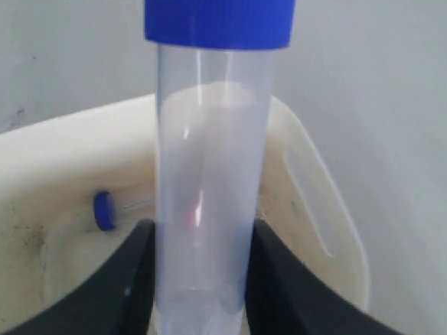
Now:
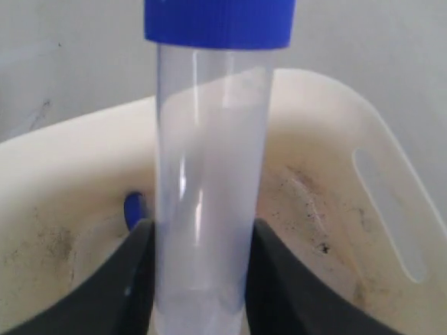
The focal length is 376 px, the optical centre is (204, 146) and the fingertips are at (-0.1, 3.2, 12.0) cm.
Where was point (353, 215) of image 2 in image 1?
[287, 207]
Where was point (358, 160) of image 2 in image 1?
[288, 158]
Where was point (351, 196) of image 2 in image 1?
[285, 191]
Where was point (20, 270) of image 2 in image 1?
out of view
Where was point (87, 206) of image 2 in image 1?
[60, 204]
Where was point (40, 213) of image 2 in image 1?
[18, 207]
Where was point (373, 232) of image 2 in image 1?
[301, 219]
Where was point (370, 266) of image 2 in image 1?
[301, 250]
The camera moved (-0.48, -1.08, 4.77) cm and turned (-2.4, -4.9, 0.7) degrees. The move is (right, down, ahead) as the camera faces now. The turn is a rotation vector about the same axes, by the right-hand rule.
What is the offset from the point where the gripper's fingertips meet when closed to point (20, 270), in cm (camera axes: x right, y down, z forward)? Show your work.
Match in image 1: out of view, so can't triangulate
Estimated depth ≈ 26.6 cm
Right of the camera ≈ -12.8 cm
Down from the camera ≈ 8.6 cm
From the fingertips = (right, down, depth) - fingertips = (-12.8, 8.6, 26.6) - (-0.1, 3.2, 12.0) = (-12.7, 5.4, 14.6) cm
Is that point where the fingertips would close? no
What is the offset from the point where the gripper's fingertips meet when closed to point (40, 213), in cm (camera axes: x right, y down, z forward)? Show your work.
Match in image 1: (18, 207)
Lens distortion: small
Without the rotation = (18, 207) rotated by (2.4, 4.9, -0.7) degrees = (58, 191)
Parallax in y = 191 - 213 = -22 px
Pixels from centre = 191 - 146 = 45 px
Depth = (focal length · move down - pixels from centre · move ahead) / parallax = (376 · (-1.08) - 45 · 4.77) / (-22) = (-406.08 - 214.65) / (-22) = -620.73 / (-22) = 28.2 cm
Right of the camera = (x - centre x) · depth / focal length = (40 - 204) · 28.2 / 376 = -12.3 cm
Down from the camera = (y - centre y) · depth / focal length = (213 - 146) · 28.2 / 376 = 5.0 cm
From the fingertips = (right, down, depth) - fingertips = (-12.3, 5.0, 28.2) - (-0.1, 3.2, 12.0) = (-12.2, 1.8, 16.2) cm
Is that point where the fingertips would close? no
